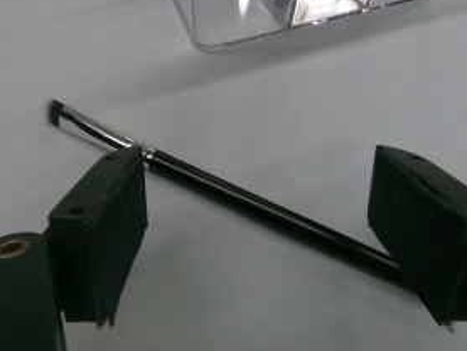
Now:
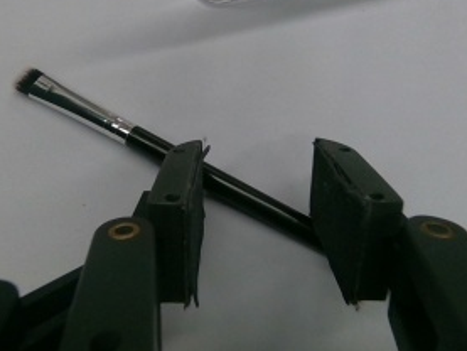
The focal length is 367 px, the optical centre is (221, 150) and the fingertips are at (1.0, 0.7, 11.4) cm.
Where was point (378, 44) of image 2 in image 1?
[365, 82]
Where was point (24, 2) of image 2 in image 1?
[37, 53]
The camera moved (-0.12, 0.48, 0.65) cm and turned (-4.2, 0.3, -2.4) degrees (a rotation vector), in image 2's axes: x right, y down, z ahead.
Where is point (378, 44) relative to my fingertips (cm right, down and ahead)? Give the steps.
Same point in image 1: (365, 82)
Lens distortion: small
Without the rotation = (365, 82) rotated by (4.2, -0.3, 2.4) degrees = (368, 60)
Shift in y = 60 - 44 = 16 px
Pixels from centre = 60 - 150 = -90 px
Depth = (focal length * move down - pixels from centre * move ahead) / shift = (367 * 0.48 - (-90) * 0.65) / 16 = (176.16 - (-58.5)) / 16 = 234.66 / 16 = 14.7 cm
Right of the camera = (x - centre x) * depth / focal length = (378 - 221) * 14.7 / 367 = 6.3 cm
Down from the camera = (y - centre y) * depth / focal length = (44 - 150) * 14.7 / 367 = -4.2 cm
From the fingertips = (right, down, depth) - fingertips = (6.3, -4.2, 14.7) - (1.0, 0.7, 11.4) = (5.3, -4.9, 3.3) cm
Between the fingers? no
